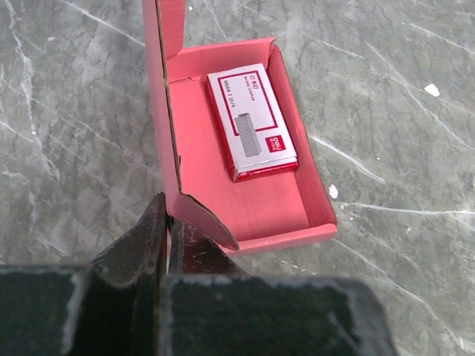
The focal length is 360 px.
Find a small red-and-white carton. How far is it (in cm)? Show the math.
Position in the image: (249, 121)
Edges: (219, 130), (281, 113)
Span in the image = sqrt((281 - 219)^2 + (130 - 113)^2) = 64 px
Real span ≈ 3.9 cm
Distance = focal length * real span / span in the image = 360 * 3.9 / 64 = 21.9 cm
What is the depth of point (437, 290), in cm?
19.0
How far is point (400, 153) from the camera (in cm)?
22.2
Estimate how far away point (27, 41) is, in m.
0.26
